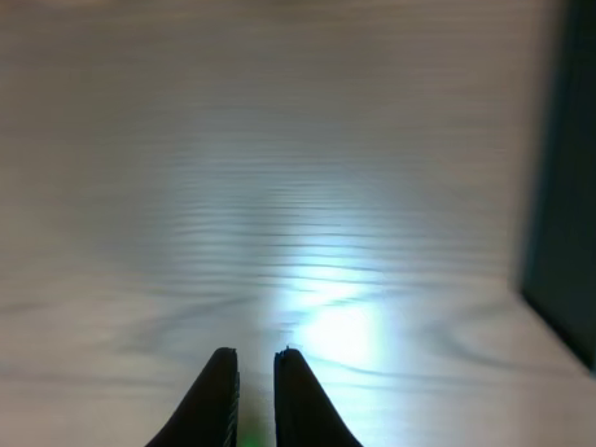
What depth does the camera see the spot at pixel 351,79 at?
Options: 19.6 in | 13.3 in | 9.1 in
9.1 in
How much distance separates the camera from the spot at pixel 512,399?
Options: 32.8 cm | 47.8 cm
32.8 cm
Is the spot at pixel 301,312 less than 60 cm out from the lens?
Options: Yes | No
Yes
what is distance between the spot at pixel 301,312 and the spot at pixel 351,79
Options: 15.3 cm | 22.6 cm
15.3 cm
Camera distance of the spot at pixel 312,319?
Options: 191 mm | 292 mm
292 mm
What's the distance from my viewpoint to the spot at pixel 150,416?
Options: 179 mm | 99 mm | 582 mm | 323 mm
323 mm
